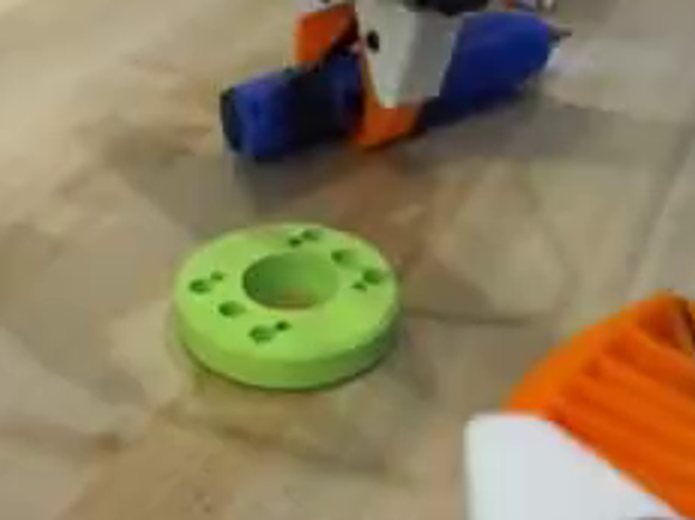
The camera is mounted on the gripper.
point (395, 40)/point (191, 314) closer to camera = point (191, 314)
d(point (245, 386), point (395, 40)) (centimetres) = 17
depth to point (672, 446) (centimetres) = 13
